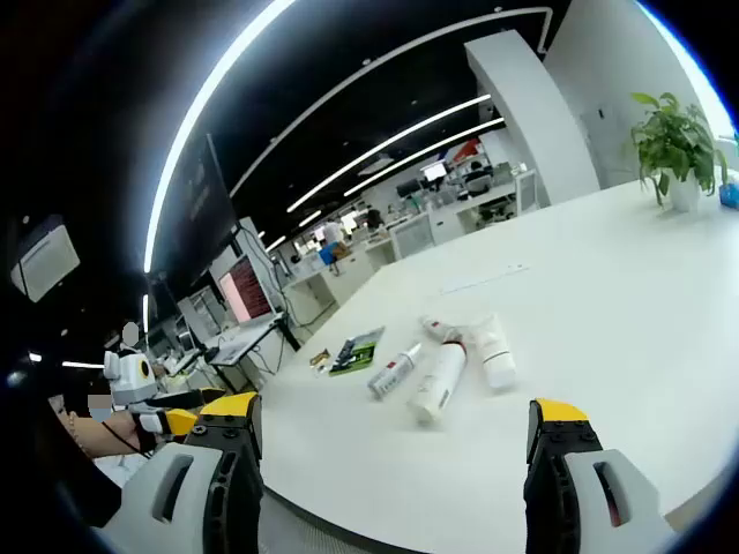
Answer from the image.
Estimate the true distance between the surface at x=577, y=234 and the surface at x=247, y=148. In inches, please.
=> 143.3 inches
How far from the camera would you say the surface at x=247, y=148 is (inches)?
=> 101.0 inches
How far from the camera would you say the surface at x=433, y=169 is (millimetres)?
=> 4910 millimetres
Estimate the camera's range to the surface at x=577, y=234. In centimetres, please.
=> 53.0 centimetres
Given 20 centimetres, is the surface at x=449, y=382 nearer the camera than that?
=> no
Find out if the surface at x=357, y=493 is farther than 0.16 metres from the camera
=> yes
